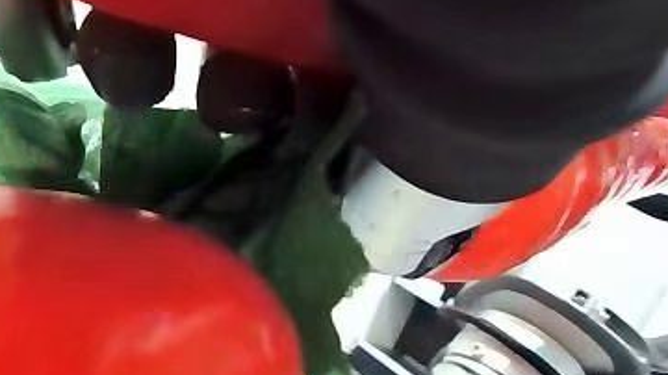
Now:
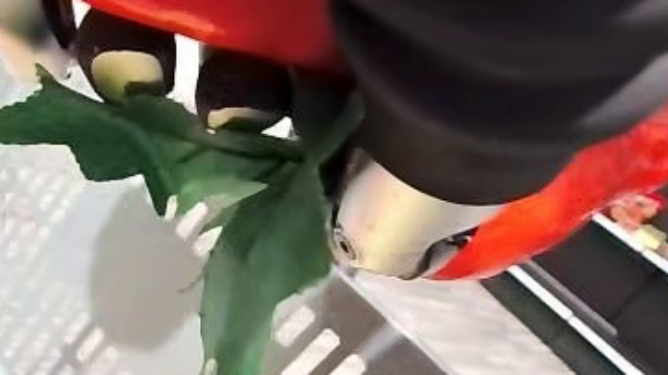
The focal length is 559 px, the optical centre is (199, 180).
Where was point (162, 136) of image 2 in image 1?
moved
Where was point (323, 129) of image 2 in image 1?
on the gripper
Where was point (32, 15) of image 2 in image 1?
on the gripper
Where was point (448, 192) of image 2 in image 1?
on the gripper
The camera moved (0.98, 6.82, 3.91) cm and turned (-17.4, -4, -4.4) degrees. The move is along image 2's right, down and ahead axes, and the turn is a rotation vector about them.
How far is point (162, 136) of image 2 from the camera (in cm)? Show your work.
Match in image 1: it moved, so can't triangulate
Depth by eye ~ 11.4 cm
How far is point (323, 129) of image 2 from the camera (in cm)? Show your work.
Match in image 1: it moves with the camera, so can't triangulate
Depth by eye ~ 10.1 cm
